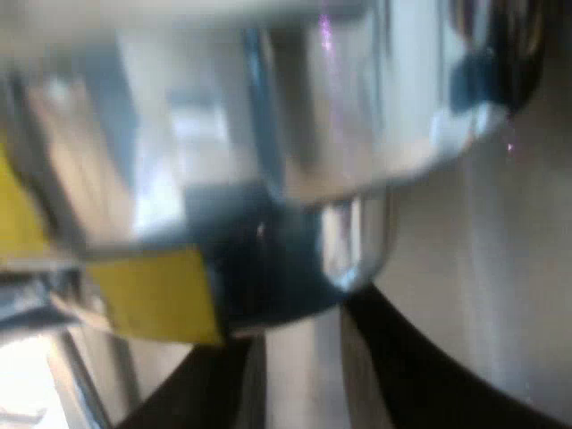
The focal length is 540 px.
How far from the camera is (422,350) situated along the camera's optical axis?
82mm

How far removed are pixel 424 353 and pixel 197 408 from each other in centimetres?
3.4

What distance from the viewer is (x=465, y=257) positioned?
14.9 cm

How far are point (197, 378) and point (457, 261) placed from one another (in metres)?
0.093

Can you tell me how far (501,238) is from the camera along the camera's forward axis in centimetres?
14.4

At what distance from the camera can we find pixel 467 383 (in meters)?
0.073

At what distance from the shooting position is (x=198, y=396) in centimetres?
7.5

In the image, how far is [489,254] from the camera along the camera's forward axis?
147 millimetres

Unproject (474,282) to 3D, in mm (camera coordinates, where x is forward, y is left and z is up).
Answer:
(151, -50, -16)

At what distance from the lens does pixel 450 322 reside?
15.8 centimetres

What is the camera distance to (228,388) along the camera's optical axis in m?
0.078

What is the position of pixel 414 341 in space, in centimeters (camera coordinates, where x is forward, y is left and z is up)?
(8.5, -1.9, -1.8)

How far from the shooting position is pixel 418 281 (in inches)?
6.14

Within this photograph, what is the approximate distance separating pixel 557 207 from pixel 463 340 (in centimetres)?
4.7

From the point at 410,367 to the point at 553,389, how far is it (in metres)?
0.101

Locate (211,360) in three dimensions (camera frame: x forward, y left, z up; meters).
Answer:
(0.085, 0.013, -0.021)
